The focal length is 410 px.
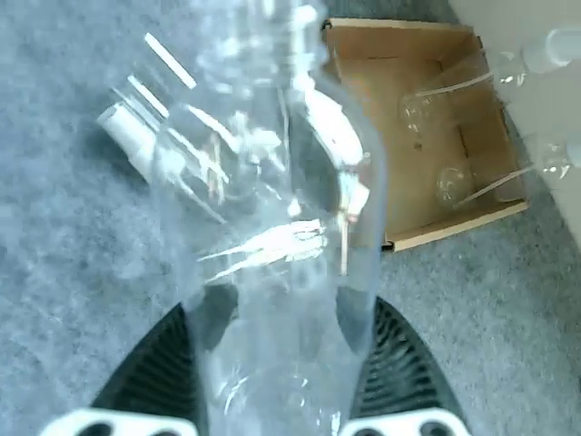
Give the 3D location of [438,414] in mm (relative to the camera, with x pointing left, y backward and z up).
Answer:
(-26, -79, -38)

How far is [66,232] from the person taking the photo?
204mm

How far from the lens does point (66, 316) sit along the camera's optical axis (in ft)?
0.647

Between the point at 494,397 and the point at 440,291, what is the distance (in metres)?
0.100

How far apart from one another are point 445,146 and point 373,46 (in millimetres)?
106

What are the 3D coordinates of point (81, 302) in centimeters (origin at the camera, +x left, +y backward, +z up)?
(10.7, -20.1, -4.1)

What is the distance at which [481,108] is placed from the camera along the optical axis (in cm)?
33.2

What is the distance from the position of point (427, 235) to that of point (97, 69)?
0.714 ft

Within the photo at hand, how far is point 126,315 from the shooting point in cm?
21.0

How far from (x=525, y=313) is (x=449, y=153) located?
0.161m

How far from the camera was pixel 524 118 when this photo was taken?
0.404 meters

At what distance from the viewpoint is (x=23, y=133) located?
7.97 inches

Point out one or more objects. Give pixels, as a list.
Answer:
- clear bottle (271, 218)

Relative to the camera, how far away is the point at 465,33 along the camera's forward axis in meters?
0.333

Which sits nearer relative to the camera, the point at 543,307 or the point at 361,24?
the point at 361,24

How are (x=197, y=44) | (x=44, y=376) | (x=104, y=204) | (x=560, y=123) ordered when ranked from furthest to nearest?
(x=560, y=123), (x=197, y=44), (x=104, y=204), (x=44, y=376)

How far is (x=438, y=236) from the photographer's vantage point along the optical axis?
270mm

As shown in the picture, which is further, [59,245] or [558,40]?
[558,40]
